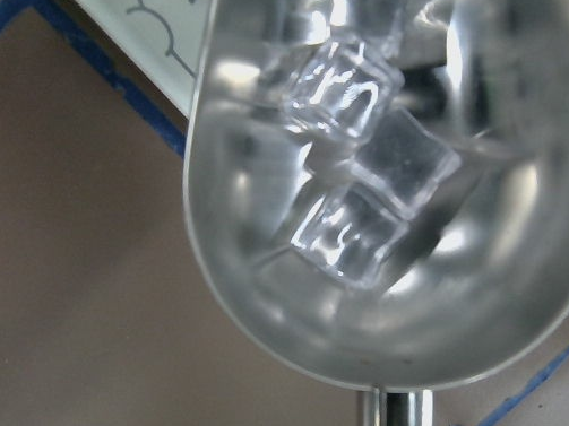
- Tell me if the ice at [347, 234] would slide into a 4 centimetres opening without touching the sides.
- yep
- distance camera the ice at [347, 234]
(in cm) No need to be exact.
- Depth: 13 centimetres.
